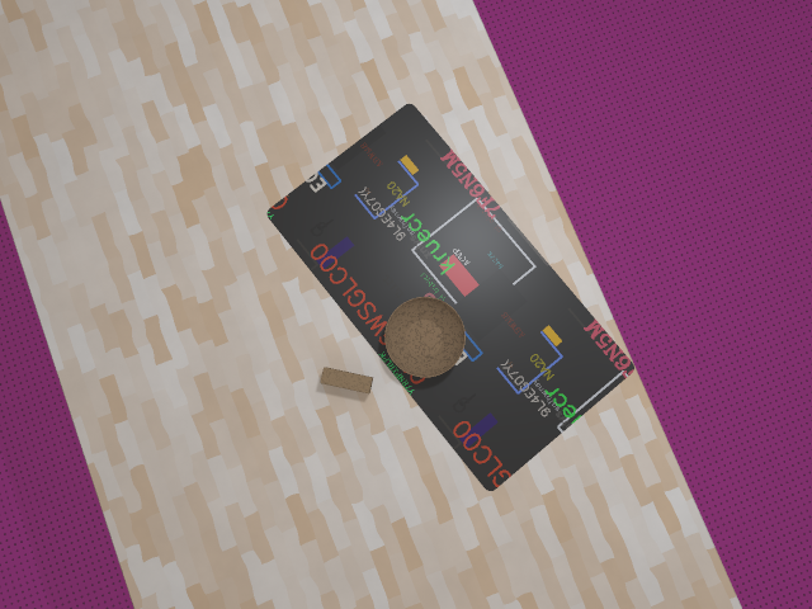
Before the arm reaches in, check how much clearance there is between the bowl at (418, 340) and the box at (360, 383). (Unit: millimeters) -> ~36 mm
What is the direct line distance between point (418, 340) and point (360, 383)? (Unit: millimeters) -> ~98 mm
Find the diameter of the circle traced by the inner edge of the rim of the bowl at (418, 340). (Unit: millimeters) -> ~103 mm
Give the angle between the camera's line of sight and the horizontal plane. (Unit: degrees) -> ~83 degrees
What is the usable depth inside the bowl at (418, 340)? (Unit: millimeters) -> ~33 mm
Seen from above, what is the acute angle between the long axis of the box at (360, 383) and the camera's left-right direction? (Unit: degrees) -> ~12 degrees
